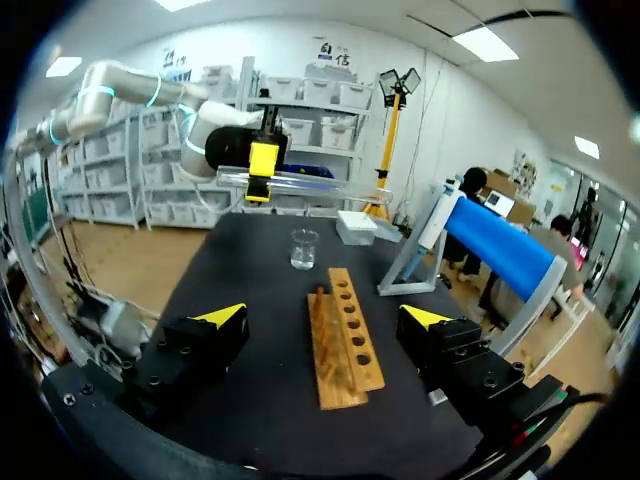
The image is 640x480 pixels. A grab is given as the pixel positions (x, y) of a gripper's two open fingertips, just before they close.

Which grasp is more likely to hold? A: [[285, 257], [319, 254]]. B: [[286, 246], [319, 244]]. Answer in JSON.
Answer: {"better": "B", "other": "slips"}

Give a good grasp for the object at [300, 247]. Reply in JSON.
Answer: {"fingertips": [[286, 245], [321, 248]]}

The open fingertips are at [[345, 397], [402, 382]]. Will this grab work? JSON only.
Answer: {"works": false, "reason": "off_balance"}

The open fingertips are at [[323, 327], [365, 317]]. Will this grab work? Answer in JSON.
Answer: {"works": true}

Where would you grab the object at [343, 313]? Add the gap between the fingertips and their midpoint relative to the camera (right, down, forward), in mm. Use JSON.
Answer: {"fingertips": [[320, 327], [368, 320]], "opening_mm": 84, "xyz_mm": [34, 144, 315]}

